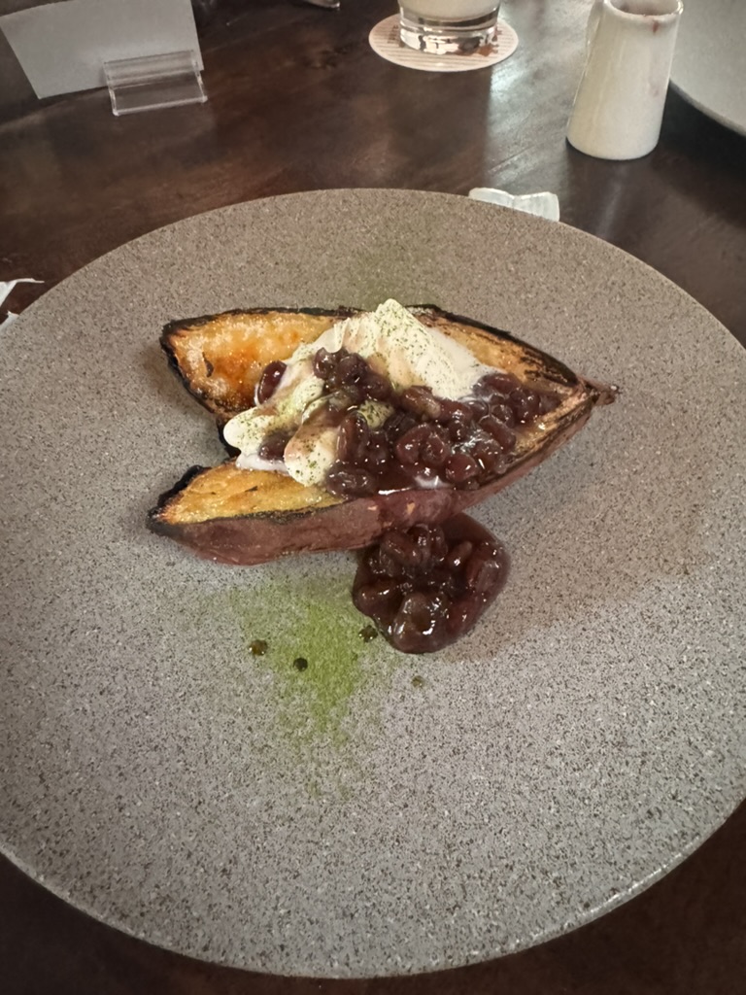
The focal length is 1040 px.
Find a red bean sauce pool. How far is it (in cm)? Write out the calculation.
Pixel: (418, 454)
Endpoints: (358, 356), (448, 645)
Apparent span = sqrt((448 - 358)^2 + (645 - 356)^2) = 303 px
Real span: about 10.8 cm
Distance = focal length * real span / apparent span = 1040 * 10.8 / 303 = 37.1 cm
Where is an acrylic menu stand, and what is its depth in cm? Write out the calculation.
Pixel: (154, 82)
Endpoints: (108, 86), (201, 78)
Apparent span = sqrt((201 - 108)^2 + (86 - 78)^2) = 93 px
Real span: about 5.4 cm
Distance = focal length * real span / apparent span = 1040 * 5.4 / 93 = 60.4 cm
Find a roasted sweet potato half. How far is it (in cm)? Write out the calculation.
Pixel: (316, 513)
Endpoints: (160, 497), (610, 394)
Apparent span = sqrt((610 - 160)^2 + (497 - 394)^2) = 462 px
Real span: about 17.0 cm
Distance = focal length * real span / apparent span = 1040 * 17.0 / 462 = 38.3 cm
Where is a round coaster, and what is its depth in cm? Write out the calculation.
Pixel: (431, 62)
Endpoints: (370, 46), (511, 53)
Apparent span = sqrt((511 - 370)^2 + (53 - 46)^2) = 141 px
Real span: about 8.4 cm
Distance = focal length * real span / apparent span = 1040 * 8.4 / 141 = 62.0 cm
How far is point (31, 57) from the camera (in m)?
0.560
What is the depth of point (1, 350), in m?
0.413
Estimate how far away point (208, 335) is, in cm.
41.2
